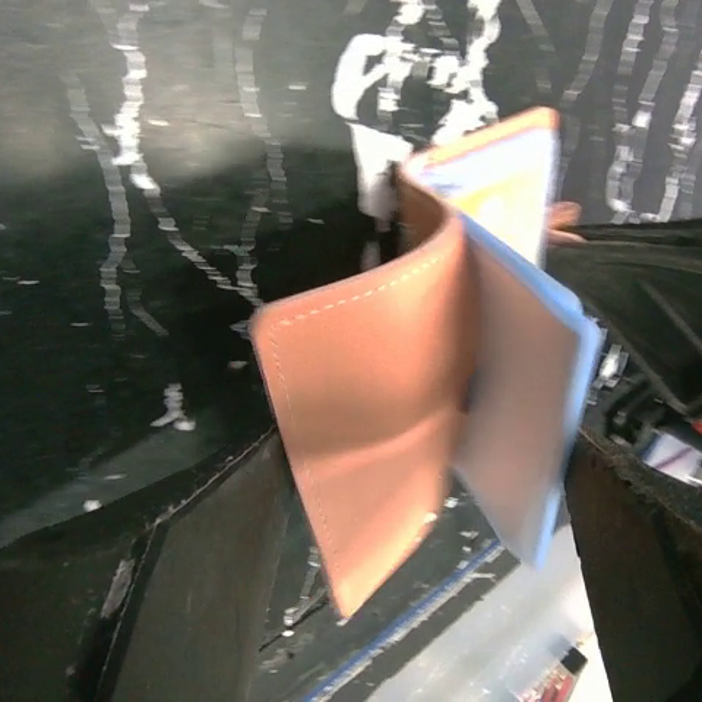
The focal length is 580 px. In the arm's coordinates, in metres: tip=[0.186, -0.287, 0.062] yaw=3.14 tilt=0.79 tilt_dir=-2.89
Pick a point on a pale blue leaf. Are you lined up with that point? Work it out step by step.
Pale blue leaf: at (541, 424)
Going straight down, the gripper lands at: (419, 421)
Offset right in the picture ≈ 0.012 m
Offset up in the picture ≈ 0.011 m
Picture right, in the arm's axes = (cos(yaw), sin(yaw)) = (cos(3.14), sin(3.14)) = (-1.000, 0.002)
Picture up, in the arm's axes = (-sin(yaw), cos(yaw)) = (-0.002, -1.000)
Move = offset right · picture right + offset up · picture up = 0.012 · (-1.000, 0.002) + 0.011 · (-0.002, -1.000) = (-0.012, -0.011) m
Goal = tip + move = (0.186, -0.287) + (-0.012, -0.011) = (0.174, -0.298) m
Distance to move = √((-0.012)² + (-0.011)²) = 0.016 m
Lined up (within 0.02 m)? 0.016 < 0.02, so yes
